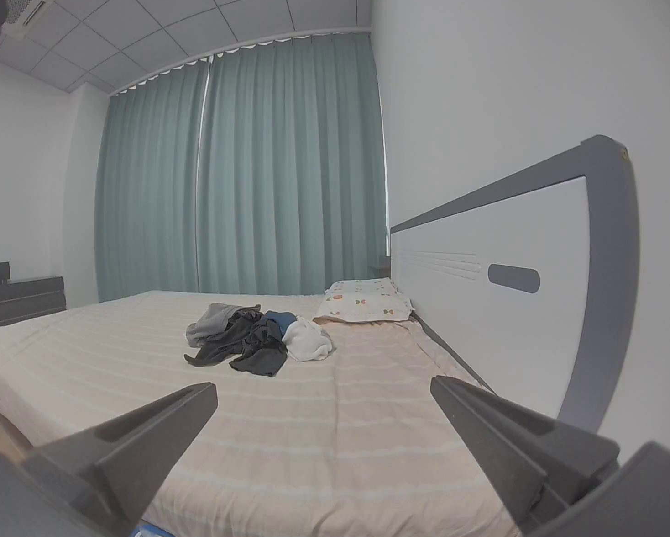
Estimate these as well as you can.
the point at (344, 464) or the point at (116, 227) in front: the point at (344, 464)
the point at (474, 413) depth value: 0.07 m
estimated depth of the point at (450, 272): 0.67 m
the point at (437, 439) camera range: 0.34 m
